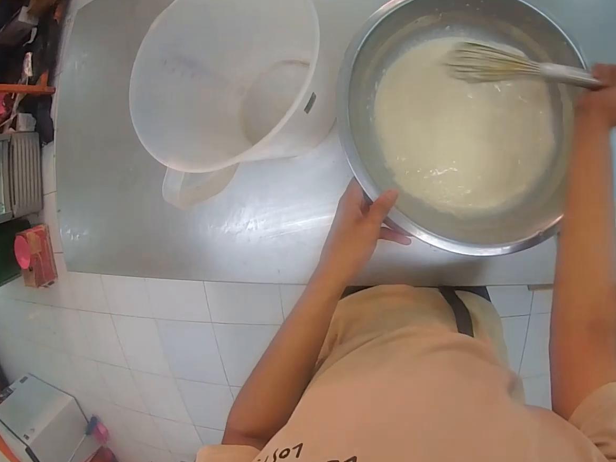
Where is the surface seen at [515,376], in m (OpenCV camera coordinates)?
(0.238, 0.175, 0.299)

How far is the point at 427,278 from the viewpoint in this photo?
0.58 meters

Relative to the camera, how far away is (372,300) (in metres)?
0.49

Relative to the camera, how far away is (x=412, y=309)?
441 mm

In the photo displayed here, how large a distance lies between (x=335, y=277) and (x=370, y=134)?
0.23 meters

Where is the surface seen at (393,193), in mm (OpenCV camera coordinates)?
(98, -44, 365)

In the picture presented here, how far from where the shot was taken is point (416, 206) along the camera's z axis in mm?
463

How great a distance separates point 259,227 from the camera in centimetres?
55.5

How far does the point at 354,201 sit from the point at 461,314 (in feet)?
0.73

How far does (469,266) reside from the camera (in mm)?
586

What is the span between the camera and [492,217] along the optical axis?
44.3cm

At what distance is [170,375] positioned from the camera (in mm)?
1736

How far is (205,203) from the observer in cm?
57.2

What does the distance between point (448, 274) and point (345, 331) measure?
269 millimetres

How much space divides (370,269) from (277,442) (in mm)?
406

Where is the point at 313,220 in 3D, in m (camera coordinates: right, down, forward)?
(0.009, -0.017, 0.535)
